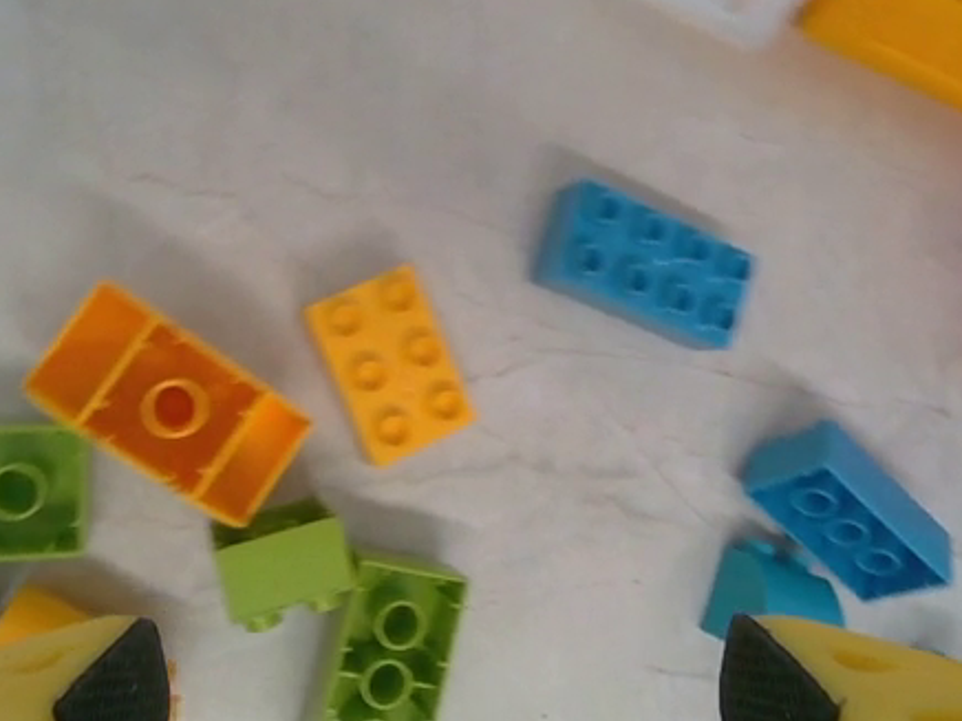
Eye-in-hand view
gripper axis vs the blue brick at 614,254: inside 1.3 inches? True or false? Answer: false
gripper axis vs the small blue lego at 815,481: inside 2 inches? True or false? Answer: false
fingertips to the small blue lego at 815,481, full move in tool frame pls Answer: 4.6 inches to the right, 3.4 inches down and 6.0 inches forward
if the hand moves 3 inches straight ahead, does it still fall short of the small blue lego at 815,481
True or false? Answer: true
